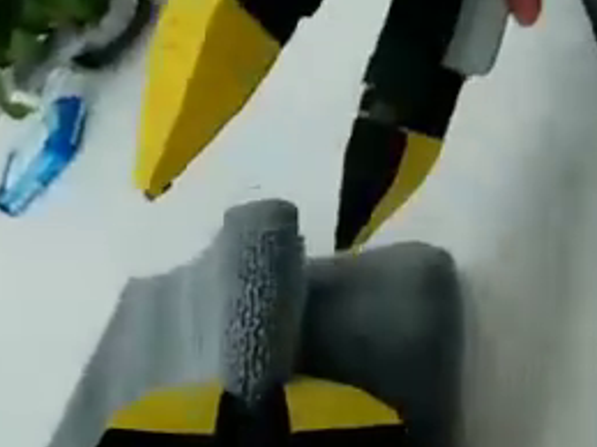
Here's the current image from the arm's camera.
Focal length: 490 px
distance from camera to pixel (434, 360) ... 17.8 cm
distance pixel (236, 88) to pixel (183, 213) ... 24.7 cm
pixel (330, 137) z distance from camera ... 28.3 cm
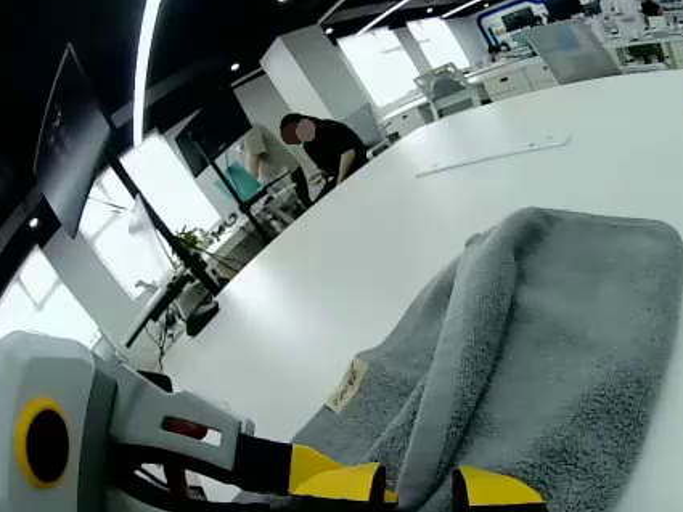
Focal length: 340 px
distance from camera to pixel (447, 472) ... 10.9 cm
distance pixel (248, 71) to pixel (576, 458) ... 543.0 cm
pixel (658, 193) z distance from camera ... 18.5 cm
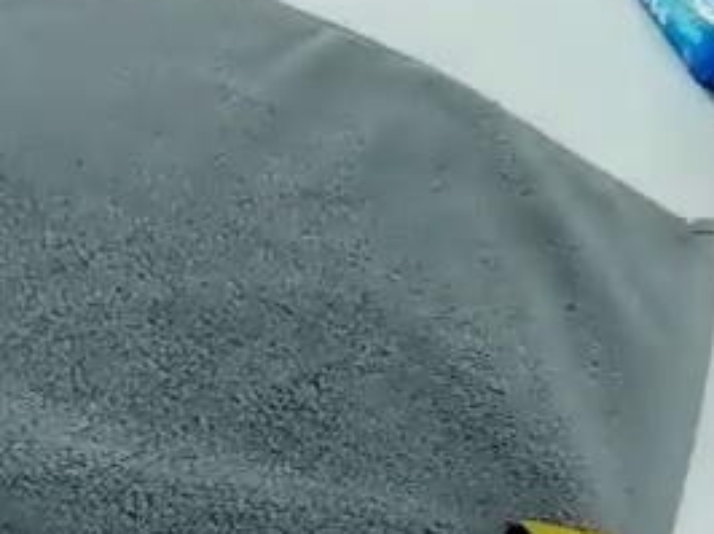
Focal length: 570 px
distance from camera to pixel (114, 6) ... 21.9 cm
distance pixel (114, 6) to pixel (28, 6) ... 4.3 cm
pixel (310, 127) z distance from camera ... 18.9 cm
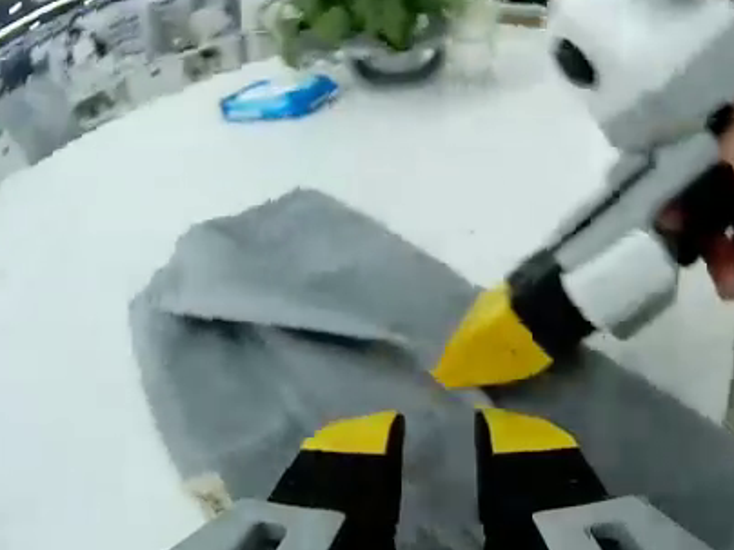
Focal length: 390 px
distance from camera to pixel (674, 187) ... 8.4 cm
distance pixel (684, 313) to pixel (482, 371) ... 15.5 cm
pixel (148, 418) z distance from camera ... 17.1 cm
